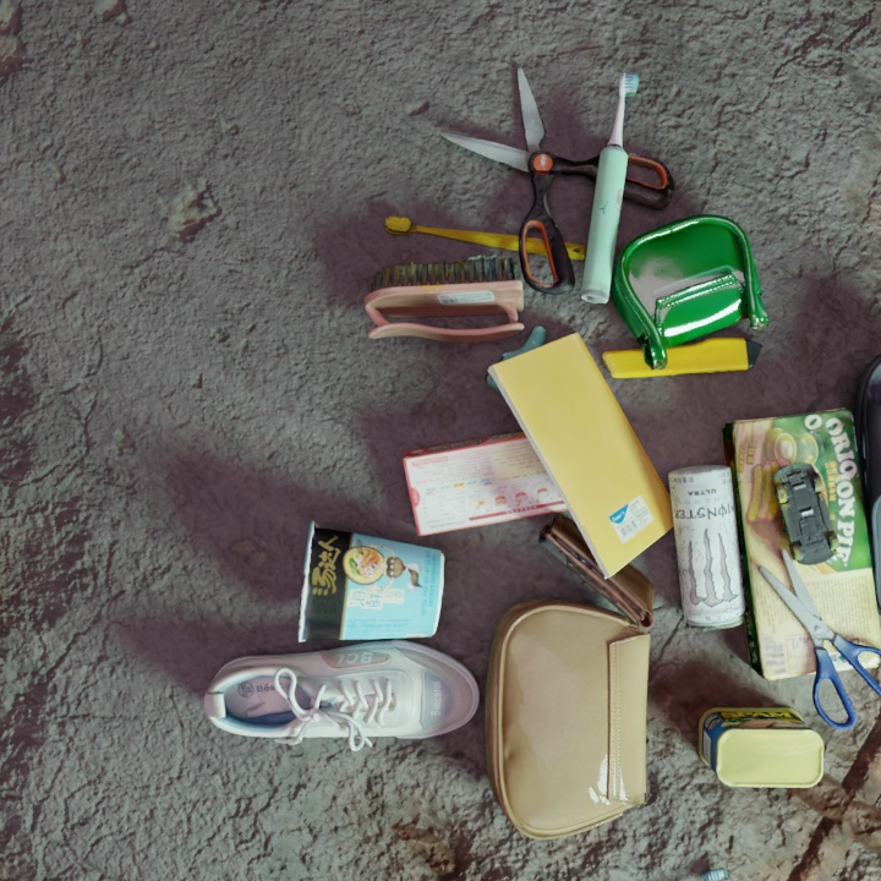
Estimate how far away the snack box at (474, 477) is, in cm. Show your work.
Edge pixels: (409, 501), (550, 476)
True size ≈ 13.2 cm
Apparent size = √((550 − 409)² + (501 − 476)²) = 143 px
Focal length ≈ 1120 px
Distance from the camera = focal length × true size / apparent size = 1120 × 13.2 / 143 = 103.4 cm
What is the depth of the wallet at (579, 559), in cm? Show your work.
Edge pixels: (541, 528), (653, 613)
True size ≈ 12.6 cm
Apparent size = √((653 − 541)² + (613 − 528)²) = 141 px
Distance from the camera = focal length × true size / apparent size = 1120 × 12.6 / 141 = 100.1 cm
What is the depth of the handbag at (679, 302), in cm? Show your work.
Edge pixels: (611, 300), (750, 243)
True size ≈ 13.9 cm
Apparent size = √((750 − 611)² + (300 − 243)²) = 150 px
Distance from the camera = focal length × true size / apparent size = 1120 × 13.9 / 150 = 103.8 cm
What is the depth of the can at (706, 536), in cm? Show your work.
Edge pixels: (698, 465), (717, 628)
True size ≈ 15.1 cm
Apparent size = √((717 − 698)² + (628 − 465)²) = 164 px
Distance from the camera = focal length × true size / apparent size = 1120 × 15.1 / 164 = 103.1 cm
